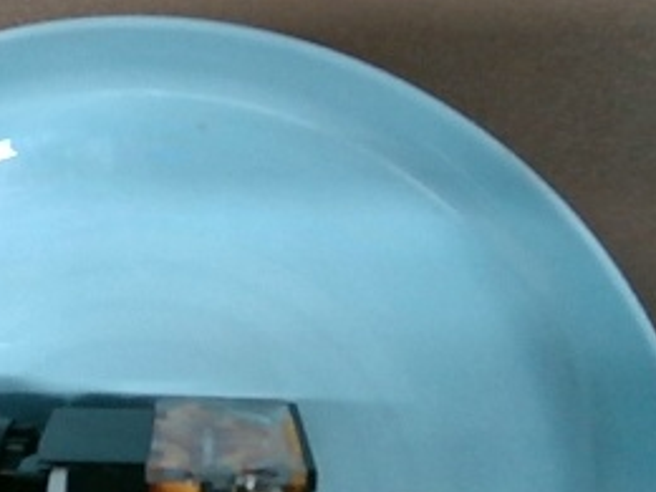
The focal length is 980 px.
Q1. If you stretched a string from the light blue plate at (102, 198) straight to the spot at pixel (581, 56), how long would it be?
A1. Roughly 85 millimeters

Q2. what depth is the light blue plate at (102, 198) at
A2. Roughly 159 millimeters

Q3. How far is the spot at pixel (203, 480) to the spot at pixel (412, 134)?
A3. Roughly 62 millimeters

